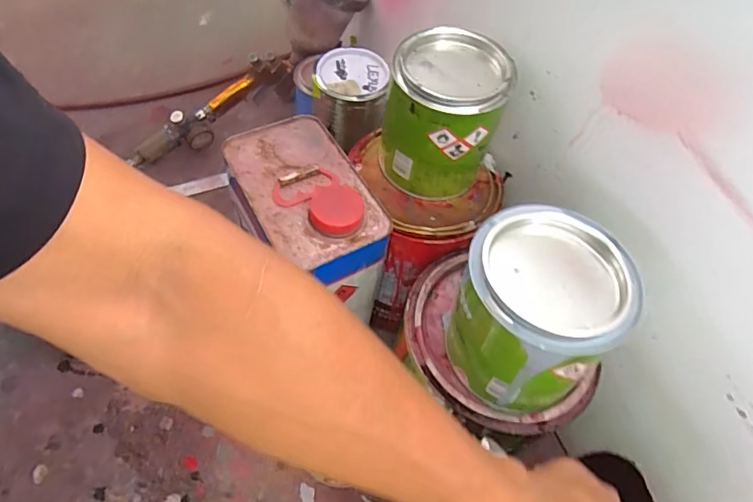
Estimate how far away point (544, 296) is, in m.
0.324
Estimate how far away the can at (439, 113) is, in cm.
48.5
